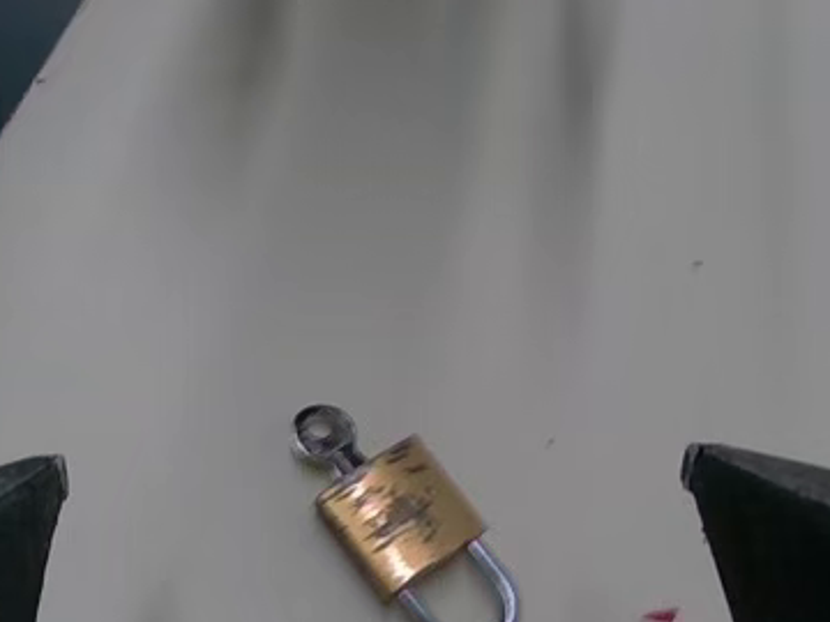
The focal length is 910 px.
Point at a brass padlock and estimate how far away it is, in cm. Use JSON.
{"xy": [397, 512], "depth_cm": 17.0}
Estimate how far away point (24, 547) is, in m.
0.091
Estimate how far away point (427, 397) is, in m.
0.186
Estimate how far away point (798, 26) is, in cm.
24.0
